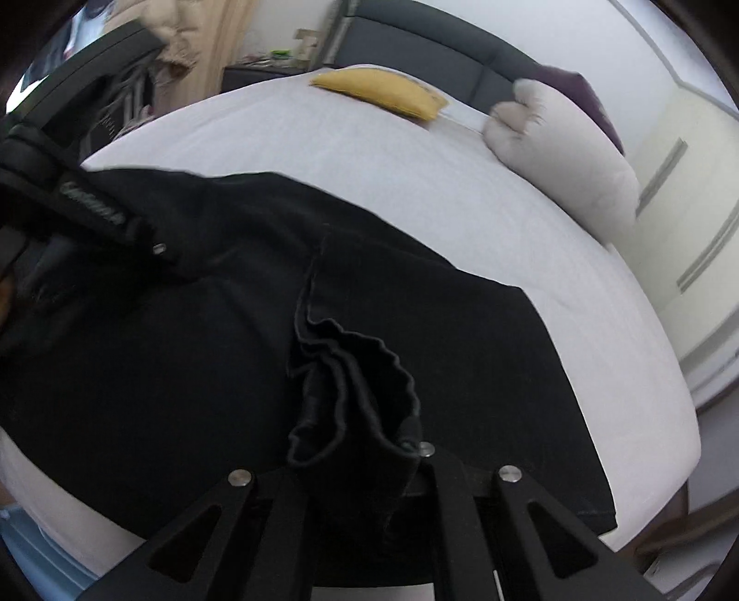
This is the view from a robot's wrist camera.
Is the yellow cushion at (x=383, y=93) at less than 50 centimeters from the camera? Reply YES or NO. NO
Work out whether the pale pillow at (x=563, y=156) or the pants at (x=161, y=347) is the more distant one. The pale pillow
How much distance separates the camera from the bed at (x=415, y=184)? About 40 centimeters
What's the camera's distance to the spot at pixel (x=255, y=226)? About 20 centimeters
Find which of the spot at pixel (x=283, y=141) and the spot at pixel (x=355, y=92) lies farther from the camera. The spot at pixel (x=355, y=92)
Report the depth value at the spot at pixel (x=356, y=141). About 44 centimeters
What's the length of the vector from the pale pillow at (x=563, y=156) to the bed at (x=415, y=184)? About 71 centimeters
